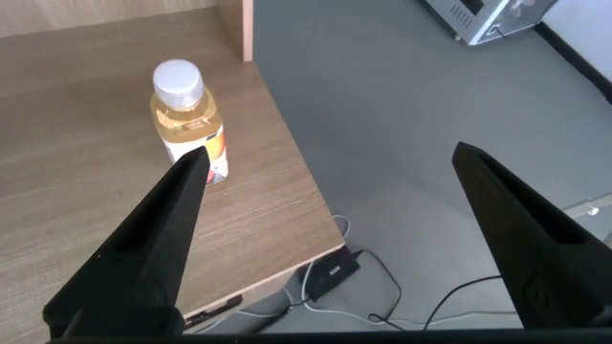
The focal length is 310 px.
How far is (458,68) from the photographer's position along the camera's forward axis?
1877 millimetres

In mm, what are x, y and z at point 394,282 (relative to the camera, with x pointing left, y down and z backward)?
(-342, 422, -1187)

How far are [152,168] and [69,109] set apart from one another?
15.7cm

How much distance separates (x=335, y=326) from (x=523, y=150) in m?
1.343

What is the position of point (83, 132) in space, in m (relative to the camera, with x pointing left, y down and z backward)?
(0.307, -0.055, -0.429)

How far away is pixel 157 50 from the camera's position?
523 mm

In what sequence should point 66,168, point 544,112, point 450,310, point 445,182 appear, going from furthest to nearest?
1. point 544,112
2. point 445,182
3. point 450,310
4. point 66,168

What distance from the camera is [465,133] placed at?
63.81 inches

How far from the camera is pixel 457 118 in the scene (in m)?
1.667

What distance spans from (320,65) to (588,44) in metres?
1.792

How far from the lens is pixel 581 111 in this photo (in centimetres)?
184.5

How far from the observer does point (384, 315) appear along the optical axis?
1.122 meters

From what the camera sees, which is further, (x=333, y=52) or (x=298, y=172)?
(x=333, y=52)

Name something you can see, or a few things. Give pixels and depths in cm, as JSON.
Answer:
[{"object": "juice bottle", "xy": [187, 120], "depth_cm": 29.2}]

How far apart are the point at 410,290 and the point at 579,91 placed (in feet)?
5.930

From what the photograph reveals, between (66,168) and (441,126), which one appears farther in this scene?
(441,126)

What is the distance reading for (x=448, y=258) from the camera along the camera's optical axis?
4.145 ft

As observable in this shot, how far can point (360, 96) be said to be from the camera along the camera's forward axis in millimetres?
1638
